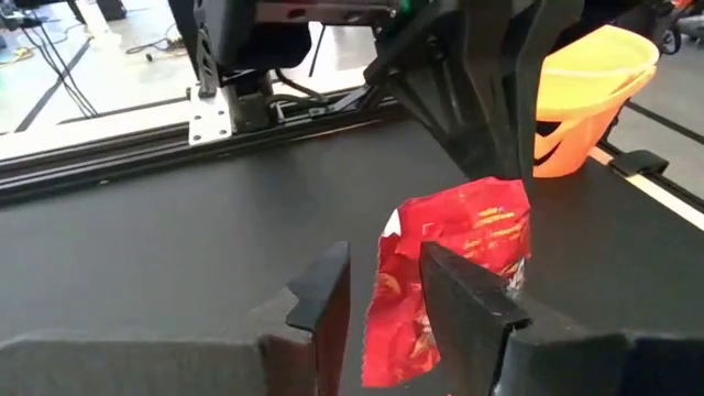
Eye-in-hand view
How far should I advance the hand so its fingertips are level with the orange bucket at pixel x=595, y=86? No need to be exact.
approximately 8 inches
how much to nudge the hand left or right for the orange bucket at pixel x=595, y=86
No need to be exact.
7 inches right
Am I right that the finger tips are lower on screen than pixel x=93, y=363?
no
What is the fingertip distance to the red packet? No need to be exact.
approximately 1 inch
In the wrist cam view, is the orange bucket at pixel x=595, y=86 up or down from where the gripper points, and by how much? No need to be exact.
2 inches up
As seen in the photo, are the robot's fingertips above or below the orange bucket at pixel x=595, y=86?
below
